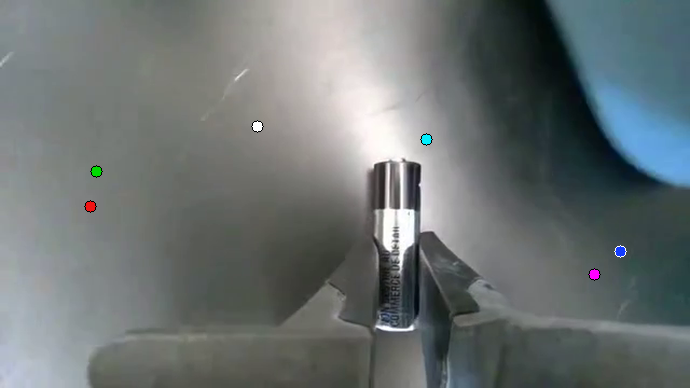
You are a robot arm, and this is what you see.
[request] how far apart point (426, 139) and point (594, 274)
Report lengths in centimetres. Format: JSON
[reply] {"value_cm": 6.6}
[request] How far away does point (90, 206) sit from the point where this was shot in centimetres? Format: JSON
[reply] {"value_cm": 10.0}
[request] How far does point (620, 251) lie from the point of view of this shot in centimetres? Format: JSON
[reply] {"value_cm": 10.6}
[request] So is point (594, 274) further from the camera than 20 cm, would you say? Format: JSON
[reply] {"value": false}
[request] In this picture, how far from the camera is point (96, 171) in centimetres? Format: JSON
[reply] {"value_cm": 10.0}
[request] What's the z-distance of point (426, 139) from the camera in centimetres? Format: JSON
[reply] {"value_cm": 10.4}
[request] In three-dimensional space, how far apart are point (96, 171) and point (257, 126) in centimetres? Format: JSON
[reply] {"value_cm": 4.8}
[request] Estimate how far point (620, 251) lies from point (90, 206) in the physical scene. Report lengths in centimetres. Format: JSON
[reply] {"value_cm": 15.8}
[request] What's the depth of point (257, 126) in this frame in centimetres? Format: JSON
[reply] {"value_cm": 10.2}
